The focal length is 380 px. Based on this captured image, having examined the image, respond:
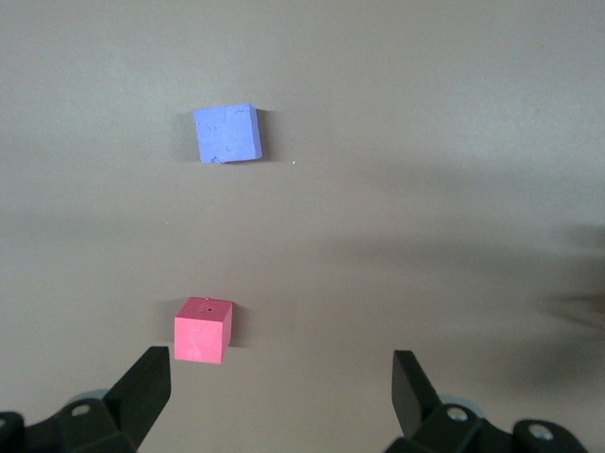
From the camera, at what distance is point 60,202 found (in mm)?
493

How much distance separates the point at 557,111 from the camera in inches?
17.89

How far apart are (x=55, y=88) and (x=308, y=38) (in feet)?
1.031

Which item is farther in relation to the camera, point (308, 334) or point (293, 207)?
point (308, 334)

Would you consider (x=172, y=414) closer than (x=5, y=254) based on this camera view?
No

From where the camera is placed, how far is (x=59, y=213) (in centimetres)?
49.7

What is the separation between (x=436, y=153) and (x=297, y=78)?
195 mm

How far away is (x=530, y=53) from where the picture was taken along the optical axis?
0.440m

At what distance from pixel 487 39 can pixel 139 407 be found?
500mm

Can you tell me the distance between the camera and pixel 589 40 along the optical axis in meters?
0.436

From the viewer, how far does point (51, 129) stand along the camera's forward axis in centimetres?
47.2

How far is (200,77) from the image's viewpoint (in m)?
0.455

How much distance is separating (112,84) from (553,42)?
527mm

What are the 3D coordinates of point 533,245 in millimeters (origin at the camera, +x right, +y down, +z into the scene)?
(305, 26, 493)

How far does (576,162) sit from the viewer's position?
0.468m

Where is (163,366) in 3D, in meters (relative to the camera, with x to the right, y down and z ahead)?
(-0.054, 0.055, 0.148)

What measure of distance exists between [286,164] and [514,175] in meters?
0.289

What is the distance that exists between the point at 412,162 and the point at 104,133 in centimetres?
38.6

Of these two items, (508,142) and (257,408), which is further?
(257,408)

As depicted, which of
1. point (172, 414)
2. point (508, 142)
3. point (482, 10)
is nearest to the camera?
point (482, 10)

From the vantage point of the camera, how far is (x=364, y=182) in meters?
0.479

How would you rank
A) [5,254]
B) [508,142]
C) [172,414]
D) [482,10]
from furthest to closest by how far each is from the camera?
1. [172,414]
2. [5,254]
3. [508,142]
4. [482,10]

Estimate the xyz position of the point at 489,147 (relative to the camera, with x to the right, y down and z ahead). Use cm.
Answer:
(23.2, -9.8, 46.6)
